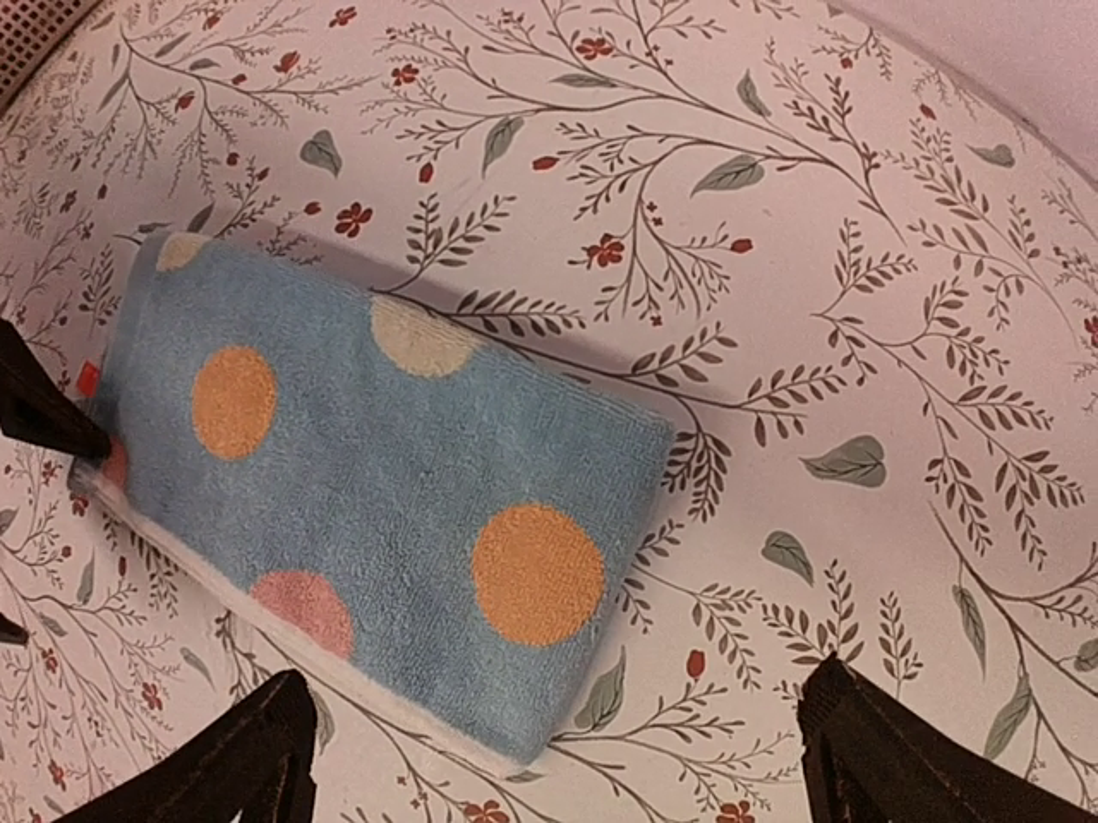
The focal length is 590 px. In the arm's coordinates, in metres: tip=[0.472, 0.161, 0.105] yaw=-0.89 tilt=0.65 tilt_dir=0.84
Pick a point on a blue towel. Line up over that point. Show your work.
Blue towel: pixel (405, 498)
Going straight down, the gripper lands at: (592, 624)
Error right in the image: about -0.061 m
Error up in the image: about 0.043 m
Image right, in the arm's axes = (cos(yaw), sin(yaw)) = (cos(-0.89), sin(-0.89)) = (0.629, -0.777)
Image up, in the arm's axes = (-sin(yaw), cos(yaw)) = (0.777, 0.629)
Move = error right * image right + error up * image up = -0.061 * (0.629, -0.777) + 0.043 * (0.777, 0.629) = (-0.005, 0.074) m
Goal = tip + move = (0.472, 0.161) + (-0.005, 0.074) = (0.467, 0.235) m
Distance to move = sqrt((-0.005)^2 + 0.074^2) = 0.074 m
Lined up already (within 0.02 m)? 0.074 >= 0.02, so no
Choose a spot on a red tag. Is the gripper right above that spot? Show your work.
Red tag: pixel (90, 376)
Going straight down, the gripper lands at: (592, 624)
Error right in the image: about -0.255 m
Error up in the image: about 0.102 m
Image right, in the arm's axes = (cos(yaw), sin(yaw)) = (cos(-0.89), sin(-0.89)) = (0.629, -0.777)
Image up, in the arm's axes = (-sin(yaw), cos(yaw)) = (0.777, 0.629)
Move = error right * image right + error up * image up = -0.255 * (0.629, -0.777) + 0.102 * (0.777, 0.629) = (-0.081, 0.262) m
Goal = tip + move = (0.472, 0.161) + (-0.081, 0.262) = (0.391, 0.423) m
Distance to move = sqrt((-0.081)^2 + 0.262^2) = 0.274 m
Lined up (within 0.02 m)? 0.274 >= 0.02, so no
